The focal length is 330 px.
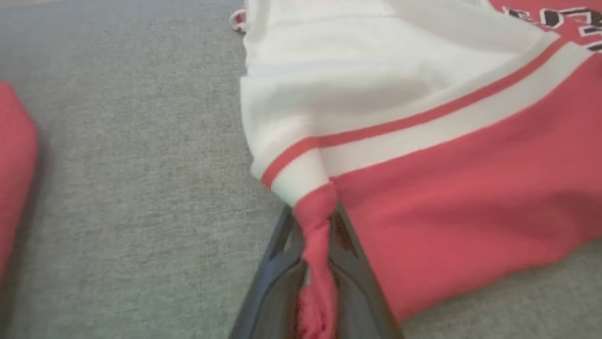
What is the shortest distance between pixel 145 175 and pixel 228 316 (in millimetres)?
59

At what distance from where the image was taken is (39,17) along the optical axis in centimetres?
19.2

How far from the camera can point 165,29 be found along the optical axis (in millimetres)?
180

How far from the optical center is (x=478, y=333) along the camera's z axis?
86mm

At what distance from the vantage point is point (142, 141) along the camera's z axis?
12.7 centimetres

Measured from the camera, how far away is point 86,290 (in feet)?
0.306

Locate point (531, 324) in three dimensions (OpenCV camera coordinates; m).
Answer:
(0.065, 0.044, 0.087)

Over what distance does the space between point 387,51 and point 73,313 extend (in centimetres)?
14.7

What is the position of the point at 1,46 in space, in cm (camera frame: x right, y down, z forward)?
(-15.6, -6.4, 17.2)

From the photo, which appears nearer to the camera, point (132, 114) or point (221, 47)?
point (132, 114)

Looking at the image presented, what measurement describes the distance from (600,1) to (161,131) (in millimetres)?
270

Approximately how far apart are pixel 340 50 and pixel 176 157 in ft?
0.272

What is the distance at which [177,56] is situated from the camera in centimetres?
16.3

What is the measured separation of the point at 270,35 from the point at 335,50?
0.110 feet

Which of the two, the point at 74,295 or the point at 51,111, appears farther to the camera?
the point at 51,111

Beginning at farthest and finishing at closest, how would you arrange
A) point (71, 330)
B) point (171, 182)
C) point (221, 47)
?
point (221, 47)
point (171, 182)
point (71, 330)

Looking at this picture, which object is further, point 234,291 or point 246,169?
point 246,169

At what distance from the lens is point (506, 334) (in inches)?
3.36

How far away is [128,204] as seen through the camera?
11.0 cm

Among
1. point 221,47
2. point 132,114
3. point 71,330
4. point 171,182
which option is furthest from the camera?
point 221,47

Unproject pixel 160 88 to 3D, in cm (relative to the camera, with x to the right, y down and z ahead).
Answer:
(-6.2, -3.6, 14.7)

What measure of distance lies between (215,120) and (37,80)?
0.091m

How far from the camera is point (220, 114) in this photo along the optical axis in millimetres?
136
